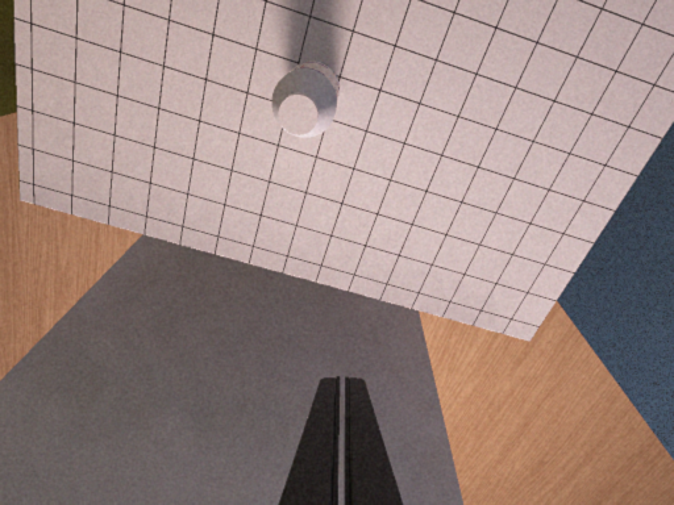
Q1. How long would a straight line from pixel <599, 347> to the bottle seen at <303, 105> be, in inches?
A1. 23.3 inches

Q2. From the camera's point of view, is the bottle seen at <303, 105> more than 20 inches away?
A2. Nope

Q3. Looking at this photo, what's the depth of pixel <662, 267>, in inches?
A3. 23.5 inches

Q4. What's the camera depth reading for pixel <599, 347>, in inches?
A4. 26.2 inches

Q5. Compute the norm of the vector from pixel <435, 130> to pixel <662, 267>. In inches, please.
A5. 14.9 inches

